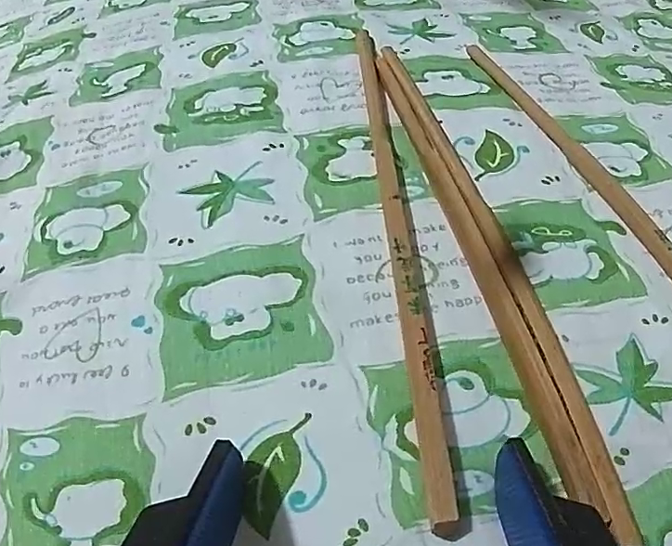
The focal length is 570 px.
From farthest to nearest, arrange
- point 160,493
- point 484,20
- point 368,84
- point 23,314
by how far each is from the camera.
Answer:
1. point 484,20
2. point 368,84
3. point 23,314
4. point 160,493

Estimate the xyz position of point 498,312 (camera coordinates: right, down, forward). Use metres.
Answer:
(0.042, 0.010, 0.144)

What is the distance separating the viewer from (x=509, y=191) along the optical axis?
0.583 feet

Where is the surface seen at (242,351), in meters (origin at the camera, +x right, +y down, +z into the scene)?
(-0.024, 0.020, 0.142)

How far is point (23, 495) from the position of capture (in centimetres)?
11.7

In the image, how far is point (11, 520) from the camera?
11.2cm

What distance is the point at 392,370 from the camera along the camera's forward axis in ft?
0.45

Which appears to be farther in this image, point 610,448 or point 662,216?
point 662,216

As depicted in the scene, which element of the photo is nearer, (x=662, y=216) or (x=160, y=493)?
(x=160, y=493)

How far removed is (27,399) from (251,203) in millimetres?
89

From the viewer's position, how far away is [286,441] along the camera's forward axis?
126 millimetres

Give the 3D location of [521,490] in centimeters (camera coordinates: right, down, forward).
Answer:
(3.4, 4.0, 9.7)

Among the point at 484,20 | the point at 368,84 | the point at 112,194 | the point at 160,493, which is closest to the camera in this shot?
the point at 160,493

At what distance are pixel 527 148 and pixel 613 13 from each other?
161mm

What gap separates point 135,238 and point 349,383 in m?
0.08

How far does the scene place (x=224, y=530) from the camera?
0.10m

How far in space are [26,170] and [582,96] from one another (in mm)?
228

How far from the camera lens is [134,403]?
134 mm

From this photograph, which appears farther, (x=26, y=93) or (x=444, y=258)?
(x=26, y=93)

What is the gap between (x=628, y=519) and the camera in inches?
4.09

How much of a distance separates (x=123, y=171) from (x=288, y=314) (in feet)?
0.29

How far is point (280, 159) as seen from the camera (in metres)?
0.19
